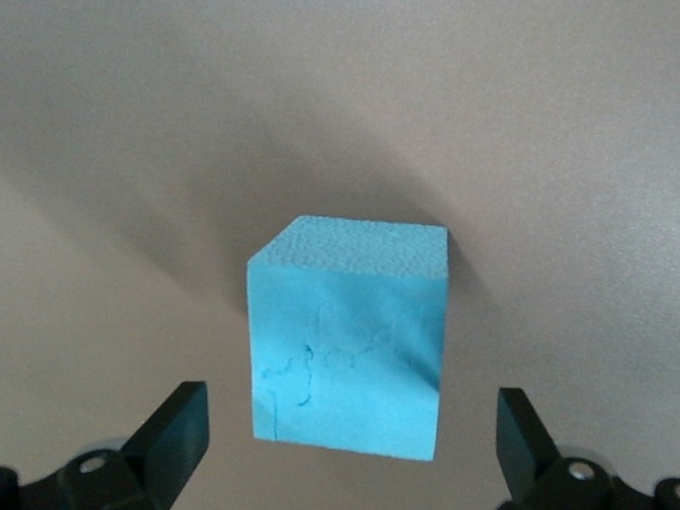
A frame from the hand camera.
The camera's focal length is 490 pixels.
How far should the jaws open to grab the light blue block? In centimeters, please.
5.7 cm
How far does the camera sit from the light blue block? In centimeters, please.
14.1 cm
